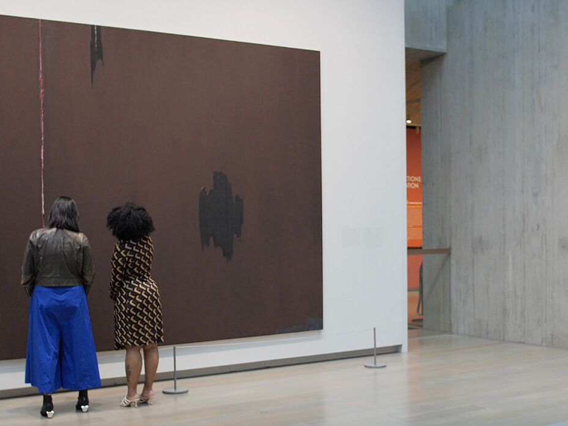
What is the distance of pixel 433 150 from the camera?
9.87m

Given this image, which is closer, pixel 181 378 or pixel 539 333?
pixel 181 378

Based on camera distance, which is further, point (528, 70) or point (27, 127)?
point (528, 70)

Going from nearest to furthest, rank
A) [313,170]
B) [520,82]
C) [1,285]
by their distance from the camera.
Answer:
1. [1,285]
2. [313,170]
3. [520,82]

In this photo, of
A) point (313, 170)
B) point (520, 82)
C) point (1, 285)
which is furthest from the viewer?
point (520, 82)

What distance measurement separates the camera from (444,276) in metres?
9.82

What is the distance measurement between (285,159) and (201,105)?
0.96 metres

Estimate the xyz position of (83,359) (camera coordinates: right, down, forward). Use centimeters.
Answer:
(-141, 103, 540)

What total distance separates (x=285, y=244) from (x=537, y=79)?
355 cm

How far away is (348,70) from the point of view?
7.68 metres

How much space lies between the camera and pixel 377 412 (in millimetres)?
5328

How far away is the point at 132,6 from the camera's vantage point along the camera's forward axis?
21.6 ft

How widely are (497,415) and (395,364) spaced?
2.19 m

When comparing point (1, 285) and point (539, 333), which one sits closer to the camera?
point (1, 285)

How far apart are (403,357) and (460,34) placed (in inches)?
164

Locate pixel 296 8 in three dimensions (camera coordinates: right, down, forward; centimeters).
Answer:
(12, -198, 743)

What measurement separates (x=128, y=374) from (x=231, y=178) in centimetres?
210

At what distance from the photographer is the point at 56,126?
617 centimetres

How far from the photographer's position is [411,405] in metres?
5.53

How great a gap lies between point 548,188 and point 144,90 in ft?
14.9

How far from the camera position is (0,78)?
5974 millimetres

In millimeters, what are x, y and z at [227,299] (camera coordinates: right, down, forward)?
(-507, 777, 6902)

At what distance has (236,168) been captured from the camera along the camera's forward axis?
6987 mm
